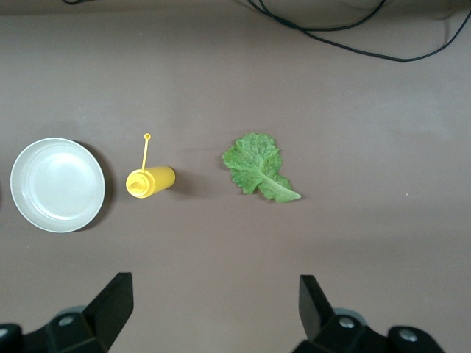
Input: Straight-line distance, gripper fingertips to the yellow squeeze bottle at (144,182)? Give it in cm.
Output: 32.2 centimetres
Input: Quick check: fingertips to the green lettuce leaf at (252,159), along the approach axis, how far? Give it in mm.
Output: 420 millimetres
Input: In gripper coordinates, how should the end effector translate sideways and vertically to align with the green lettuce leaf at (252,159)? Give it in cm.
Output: right 4.5 centimetres, then up 4.7 centimetres
